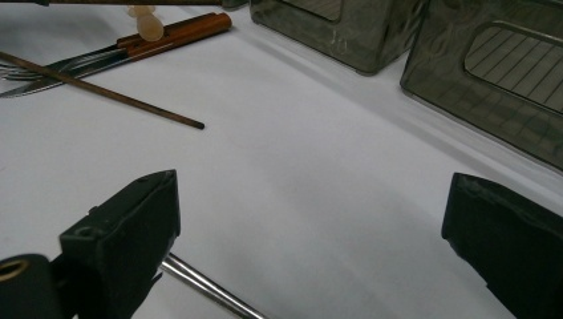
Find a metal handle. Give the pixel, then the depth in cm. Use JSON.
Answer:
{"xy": [205, 286], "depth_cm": 13.0}

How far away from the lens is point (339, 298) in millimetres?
125

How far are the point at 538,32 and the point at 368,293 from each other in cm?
14.5

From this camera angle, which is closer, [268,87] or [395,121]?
[395,121]

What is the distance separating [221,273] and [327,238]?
0.175ft

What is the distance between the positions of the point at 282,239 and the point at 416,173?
0.281 ft

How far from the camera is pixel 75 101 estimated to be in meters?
0.22

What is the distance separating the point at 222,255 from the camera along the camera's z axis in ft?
0.46

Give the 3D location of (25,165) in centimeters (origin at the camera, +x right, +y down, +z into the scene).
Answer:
(-16.3, 0.3, 18.3)

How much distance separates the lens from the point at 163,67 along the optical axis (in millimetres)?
246

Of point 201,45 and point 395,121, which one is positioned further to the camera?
point 201,45

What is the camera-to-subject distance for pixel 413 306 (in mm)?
121

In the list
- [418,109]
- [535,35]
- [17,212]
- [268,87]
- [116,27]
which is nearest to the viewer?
[535,35]

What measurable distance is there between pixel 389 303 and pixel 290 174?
0.08 meters

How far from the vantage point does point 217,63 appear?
245 millimetres

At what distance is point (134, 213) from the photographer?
0.07m

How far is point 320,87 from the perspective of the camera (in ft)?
0.71

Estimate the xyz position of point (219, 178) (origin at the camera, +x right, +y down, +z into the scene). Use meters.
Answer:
(-0.035, 0.011, 0.168)
